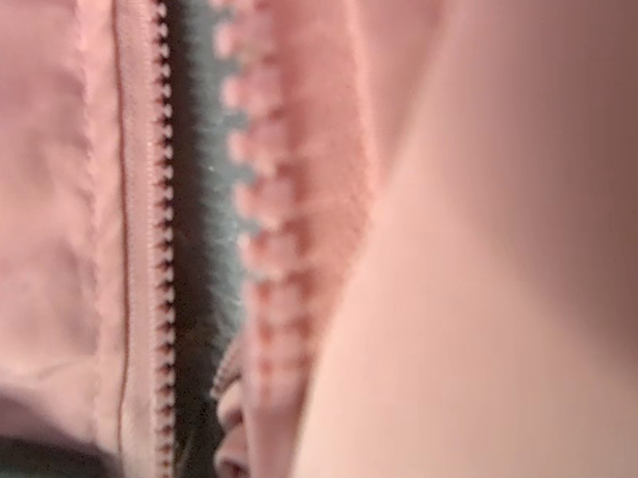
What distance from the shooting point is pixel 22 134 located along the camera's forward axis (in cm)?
7.5

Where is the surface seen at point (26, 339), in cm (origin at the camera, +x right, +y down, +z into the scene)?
(-5.1, 1.6, 8.6)

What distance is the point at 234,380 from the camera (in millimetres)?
92

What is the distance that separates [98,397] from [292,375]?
3.8 cm

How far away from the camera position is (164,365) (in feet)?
0.31

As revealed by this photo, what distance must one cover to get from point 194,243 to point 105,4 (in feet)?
0.14

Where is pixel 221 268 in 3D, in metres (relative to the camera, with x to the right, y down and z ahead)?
(-0.018, 0.005, 0.094)

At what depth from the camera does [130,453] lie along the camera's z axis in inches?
3.87

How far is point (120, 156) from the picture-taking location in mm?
79

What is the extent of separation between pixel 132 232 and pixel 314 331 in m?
0.03

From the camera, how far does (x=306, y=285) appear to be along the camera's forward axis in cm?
8.0

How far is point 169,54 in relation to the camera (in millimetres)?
79

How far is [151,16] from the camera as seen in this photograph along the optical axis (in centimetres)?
7.2

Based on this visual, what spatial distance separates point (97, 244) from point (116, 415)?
0.100ft

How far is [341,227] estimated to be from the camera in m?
0.08

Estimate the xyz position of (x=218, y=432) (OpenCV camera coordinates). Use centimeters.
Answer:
(-1.6, 2.8, 8.6)

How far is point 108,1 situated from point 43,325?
0.05m
